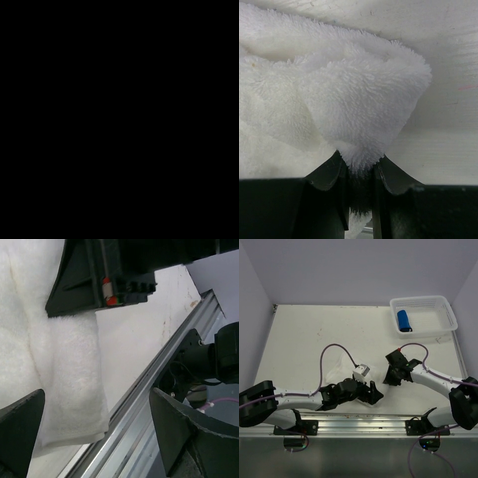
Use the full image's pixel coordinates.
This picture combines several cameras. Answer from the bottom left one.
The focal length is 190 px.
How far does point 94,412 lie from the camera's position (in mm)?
172

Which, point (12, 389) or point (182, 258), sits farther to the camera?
point (12, 389)

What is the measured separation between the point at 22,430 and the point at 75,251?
0.141m

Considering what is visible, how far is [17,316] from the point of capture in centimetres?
20.4

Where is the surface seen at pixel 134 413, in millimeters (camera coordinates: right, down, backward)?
(22, 82, -290)

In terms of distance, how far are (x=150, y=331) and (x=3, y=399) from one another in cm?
25.7

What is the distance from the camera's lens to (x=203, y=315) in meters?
0.498

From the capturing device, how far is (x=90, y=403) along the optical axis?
0.556 ft

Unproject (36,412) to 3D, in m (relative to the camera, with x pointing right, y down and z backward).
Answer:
(-0.056, 0.037, -0.126)

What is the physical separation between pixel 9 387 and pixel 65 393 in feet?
0.224

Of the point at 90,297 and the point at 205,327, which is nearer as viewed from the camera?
the point at 90,297

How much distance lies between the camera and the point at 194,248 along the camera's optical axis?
4.87 inches

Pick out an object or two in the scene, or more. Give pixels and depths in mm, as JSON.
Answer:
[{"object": "aluminium rail", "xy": [145, 403], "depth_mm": 309}]

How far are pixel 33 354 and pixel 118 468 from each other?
0.182 meters

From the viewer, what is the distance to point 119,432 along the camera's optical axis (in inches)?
10.49

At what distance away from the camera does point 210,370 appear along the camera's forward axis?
0.326 metres

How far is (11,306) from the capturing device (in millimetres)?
200

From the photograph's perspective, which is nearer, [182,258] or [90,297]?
[182,258]
